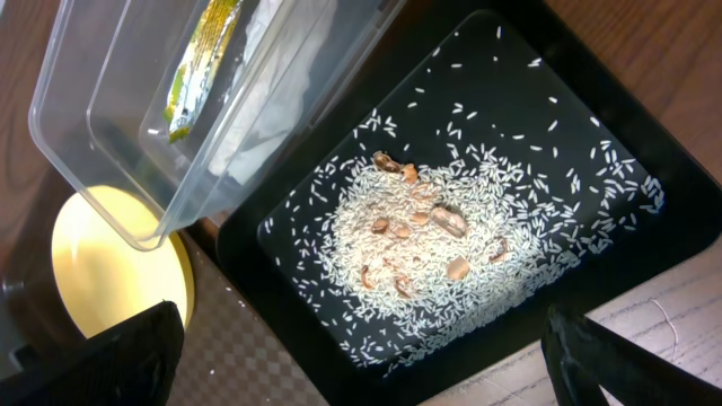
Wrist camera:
Which way should the camera turn, left or right, for the black tray at (x=650, y=249) to still be visible after whatever is at the centre of the current view has left the frame?
Right
To move the black tray at (x=650, y=249) away from the middle of the image, do I slide it right or left?
Right
